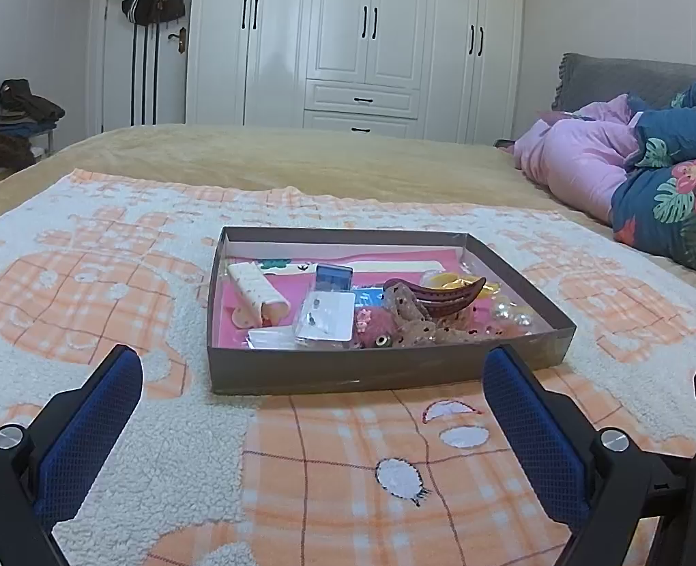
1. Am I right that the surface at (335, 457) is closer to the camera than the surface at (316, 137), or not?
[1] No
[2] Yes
[2]
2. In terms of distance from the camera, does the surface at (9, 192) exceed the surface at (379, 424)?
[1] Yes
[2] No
[1]
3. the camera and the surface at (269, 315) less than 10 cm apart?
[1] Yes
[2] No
[2]
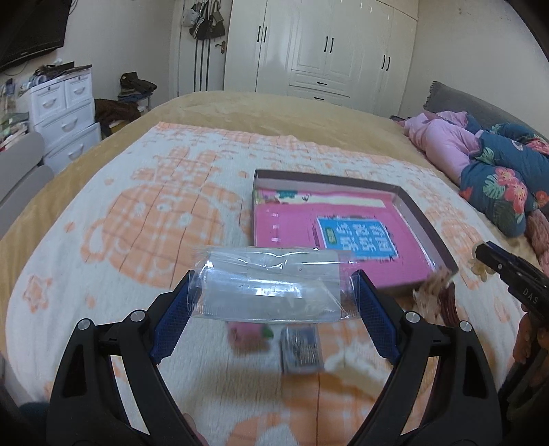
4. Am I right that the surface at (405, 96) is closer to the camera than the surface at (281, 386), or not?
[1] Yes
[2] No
[2]
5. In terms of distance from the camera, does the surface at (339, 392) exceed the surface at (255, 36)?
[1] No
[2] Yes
[1]
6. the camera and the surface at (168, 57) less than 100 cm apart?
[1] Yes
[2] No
[2]
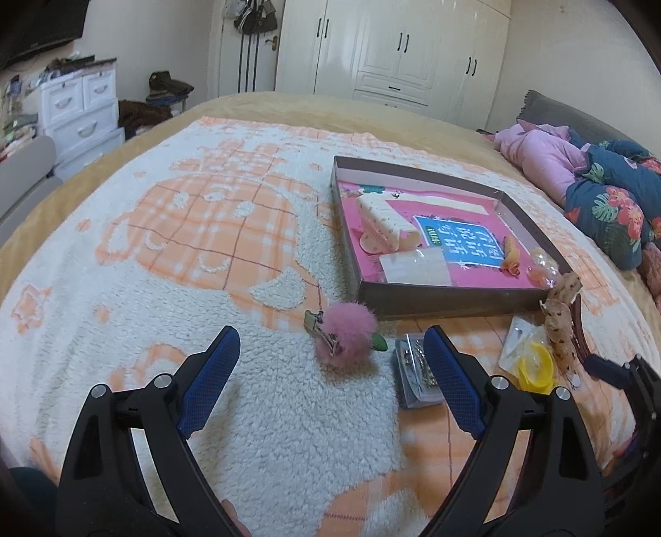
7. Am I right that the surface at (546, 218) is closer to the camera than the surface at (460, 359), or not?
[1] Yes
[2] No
[2]
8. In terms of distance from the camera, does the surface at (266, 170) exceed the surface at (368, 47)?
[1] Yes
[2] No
[2]
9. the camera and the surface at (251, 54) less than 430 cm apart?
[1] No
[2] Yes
[2]
